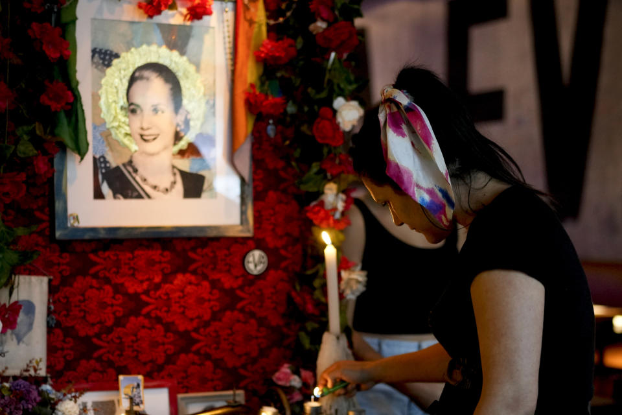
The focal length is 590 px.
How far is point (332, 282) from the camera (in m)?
1.709
